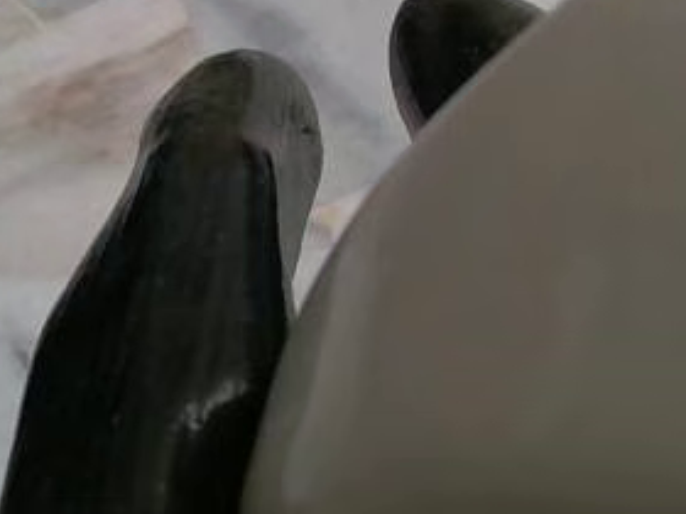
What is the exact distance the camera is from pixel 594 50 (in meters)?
0.065

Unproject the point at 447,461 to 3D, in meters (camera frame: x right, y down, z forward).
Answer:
(0.006, 0.011, 0.059)

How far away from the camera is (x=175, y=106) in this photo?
0.107 meters

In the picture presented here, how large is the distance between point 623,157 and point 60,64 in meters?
0.911

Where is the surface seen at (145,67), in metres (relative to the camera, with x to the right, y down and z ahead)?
(-0.182, -0.174, 0.890)

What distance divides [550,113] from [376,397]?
0.85 inches

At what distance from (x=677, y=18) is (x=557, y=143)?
0.036 ft

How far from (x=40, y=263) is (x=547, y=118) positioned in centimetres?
82.2

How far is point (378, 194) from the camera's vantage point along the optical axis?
0.078 m

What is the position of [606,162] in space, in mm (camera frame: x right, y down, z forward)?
(16, -6, 61)

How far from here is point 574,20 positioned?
69mm

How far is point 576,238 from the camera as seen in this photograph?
0.060 metres

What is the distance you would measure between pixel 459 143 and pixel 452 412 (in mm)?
22

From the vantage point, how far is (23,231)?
33.63 inches

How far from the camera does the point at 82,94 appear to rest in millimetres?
892

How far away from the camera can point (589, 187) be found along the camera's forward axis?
61 mm

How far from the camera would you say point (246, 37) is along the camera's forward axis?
2.889 feet

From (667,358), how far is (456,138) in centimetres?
2.4
